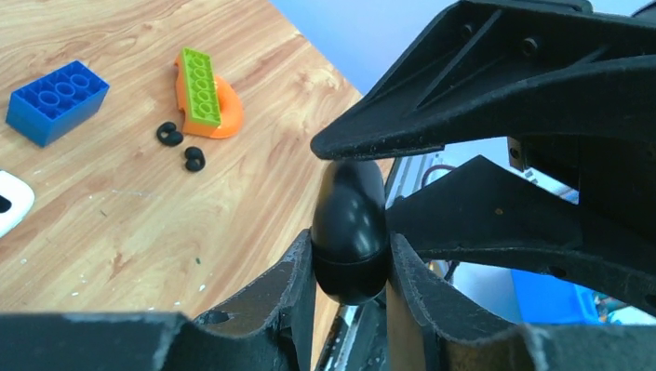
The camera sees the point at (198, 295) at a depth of 36.3cm.
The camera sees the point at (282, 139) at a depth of 53.6cm.
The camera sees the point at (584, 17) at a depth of 10.3cm.
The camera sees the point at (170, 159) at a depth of 41.5cm.
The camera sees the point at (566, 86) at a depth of 9.6cm.
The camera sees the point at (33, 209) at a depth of 31.8cm.
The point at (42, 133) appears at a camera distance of 32.8cm.
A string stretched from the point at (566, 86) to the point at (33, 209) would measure 36.1cm.
